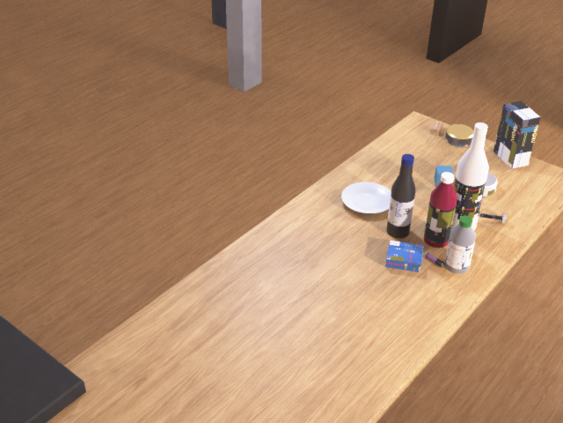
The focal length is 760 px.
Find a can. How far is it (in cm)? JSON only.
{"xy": [459, 135], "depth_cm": 228.5}
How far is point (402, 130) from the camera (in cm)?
236.8
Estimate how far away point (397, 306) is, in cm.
175.5
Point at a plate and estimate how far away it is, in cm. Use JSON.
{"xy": [367, 197], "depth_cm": 208.0}
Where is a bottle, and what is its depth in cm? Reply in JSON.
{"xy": [471, 178], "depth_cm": 186.5}
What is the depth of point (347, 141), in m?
3.91
